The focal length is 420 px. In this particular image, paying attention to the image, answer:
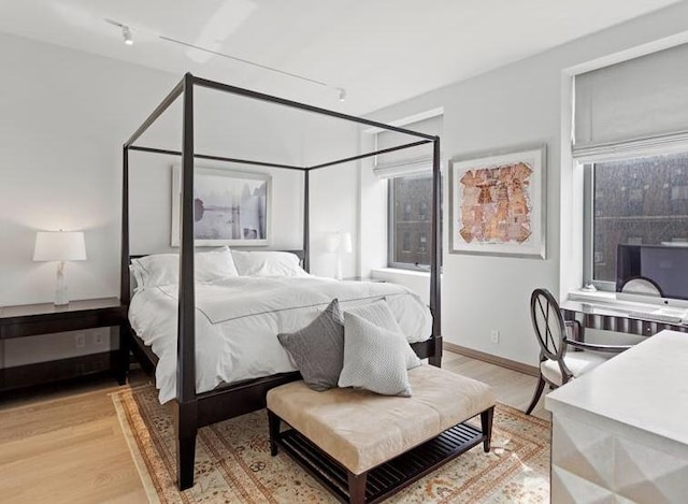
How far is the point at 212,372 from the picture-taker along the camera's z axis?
2090 mm

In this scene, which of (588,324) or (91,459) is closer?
(91,459)

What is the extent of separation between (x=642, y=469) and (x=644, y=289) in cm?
286

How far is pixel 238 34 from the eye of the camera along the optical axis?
10.5ft

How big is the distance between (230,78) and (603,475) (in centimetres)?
431

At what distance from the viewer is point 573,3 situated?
9.05 ft

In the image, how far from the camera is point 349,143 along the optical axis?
5.41 meters

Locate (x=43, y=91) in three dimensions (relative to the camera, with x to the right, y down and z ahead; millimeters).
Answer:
(-2422, -1291, 3391)

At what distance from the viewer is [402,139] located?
16.8ft

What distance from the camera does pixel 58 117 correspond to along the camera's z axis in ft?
11.3

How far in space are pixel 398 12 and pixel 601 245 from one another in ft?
8.00

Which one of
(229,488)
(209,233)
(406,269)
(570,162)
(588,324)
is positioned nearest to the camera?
(229,488)

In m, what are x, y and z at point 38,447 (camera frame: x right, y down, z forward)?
(-1.76, 1.13, 2.42)

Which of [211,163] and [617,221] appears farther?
[211,163]

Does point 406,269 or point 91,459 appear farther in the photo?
point 406,269

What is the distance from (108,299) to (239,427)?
1.80m

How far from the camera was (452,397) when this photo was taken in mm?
2133

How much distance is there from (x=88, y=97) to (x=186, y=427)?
9.93 ft

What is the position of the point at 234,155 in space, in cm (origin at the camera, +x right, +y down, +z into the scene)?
(-113, -101, 438)

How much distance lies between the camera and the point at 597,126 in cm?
334

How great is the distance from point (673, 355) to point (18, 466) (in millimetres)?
2953

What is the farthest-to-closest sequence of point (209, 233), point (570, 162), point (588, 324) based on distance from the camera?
point (209, 233)
point (570, 162)
point (588, 324)

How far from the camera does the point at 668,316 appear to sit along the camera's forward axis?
2627mm
